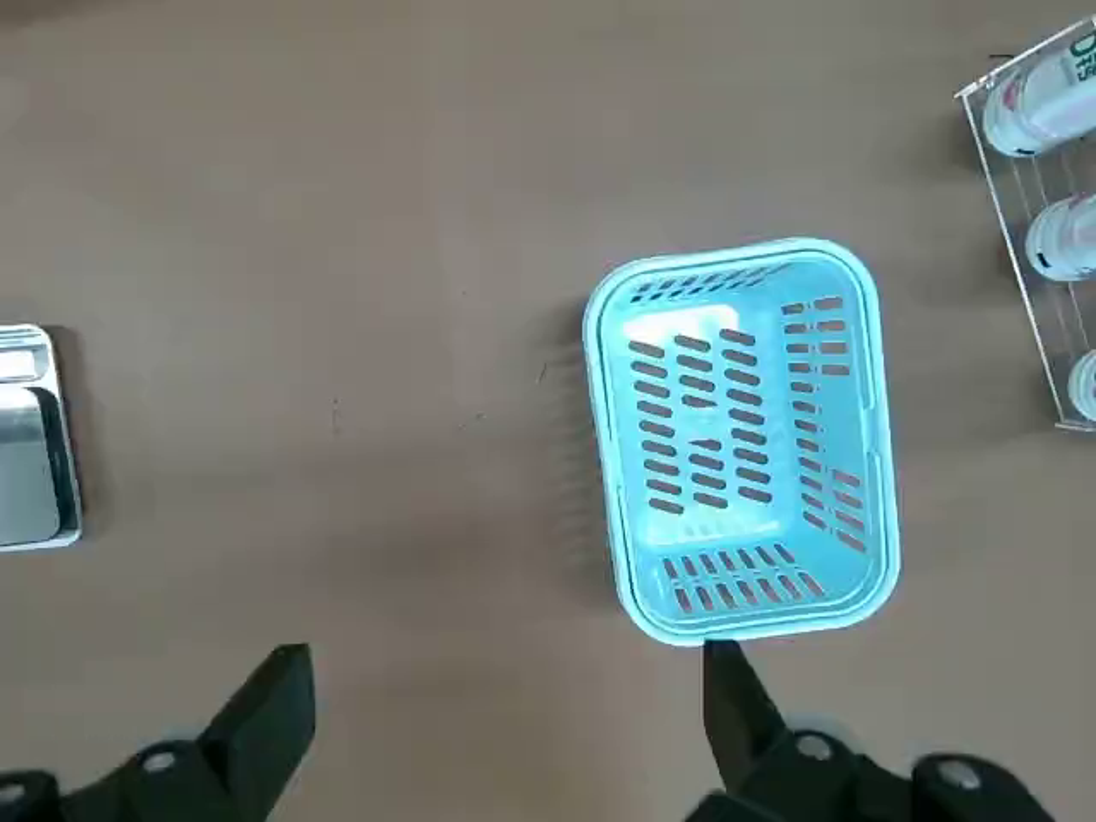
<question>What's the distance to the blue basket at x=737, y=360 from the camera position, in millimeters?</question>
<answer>About 588 millimeters</answer>
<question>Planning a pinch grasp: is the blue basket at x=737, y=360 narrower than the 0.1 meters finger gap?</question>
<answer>No</answer>
